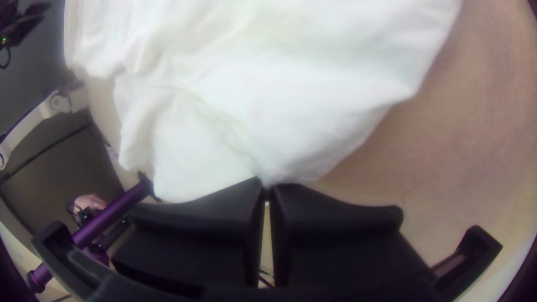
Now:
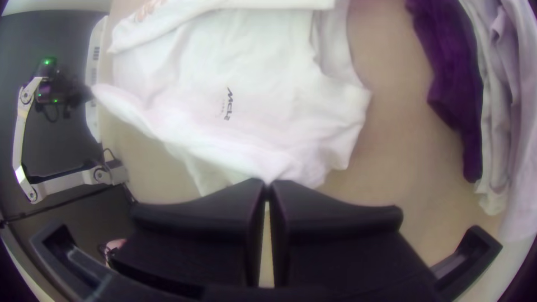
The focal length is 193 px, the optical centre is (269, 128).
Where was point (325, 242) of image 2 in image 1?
on the gripper
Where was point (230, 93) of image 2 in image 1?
out of view
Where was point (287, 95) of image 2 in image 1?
out of view
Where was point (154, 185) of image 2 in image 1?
[106, 101]
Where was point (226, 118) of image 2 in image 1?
out of view
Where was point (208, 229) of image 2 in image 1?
on the gripper
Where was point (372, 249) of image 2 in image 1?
on the gripper
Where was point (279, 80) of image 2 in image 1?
out of view
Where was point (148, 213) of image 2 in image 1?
on the gripper
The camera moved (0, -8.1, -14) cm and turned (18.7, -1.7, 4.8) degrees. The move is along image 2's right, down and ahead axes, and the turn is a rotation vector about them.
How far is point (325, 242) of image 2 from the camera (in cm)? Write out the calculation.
Same point in image 1: it moves with the camera, so can't triangulate
Estimated depth ≈ 3.8 cm
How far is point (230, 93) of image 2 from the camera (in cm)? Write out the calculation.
Same point in image 1: out of view, so can't triangulate
Estimated depth ≈ 23.3 cm
